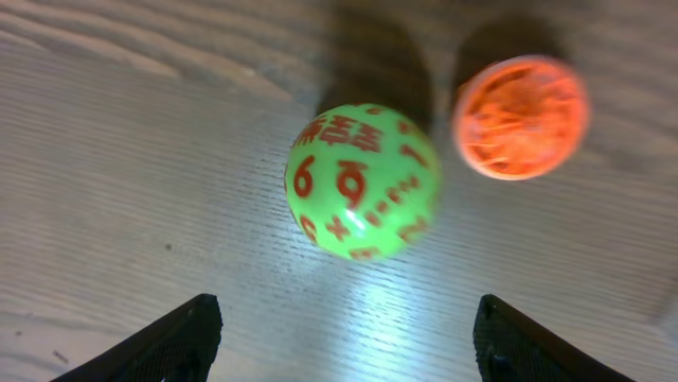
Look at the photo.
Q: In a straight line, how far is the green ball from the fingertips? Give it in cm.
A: 5.0
